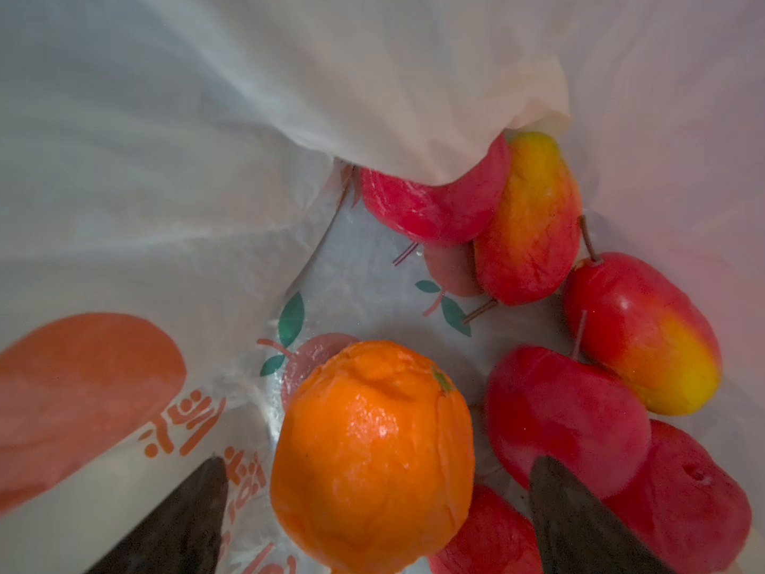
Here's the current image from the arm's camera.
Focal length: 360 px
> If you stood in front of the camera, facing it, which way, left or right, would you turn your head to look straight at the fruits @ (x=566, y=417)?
left
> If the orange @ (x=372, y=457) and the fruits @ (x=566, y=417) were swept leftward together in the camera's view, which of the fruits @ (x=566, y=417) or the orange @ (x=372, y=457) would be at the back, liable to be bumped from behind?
the fruits
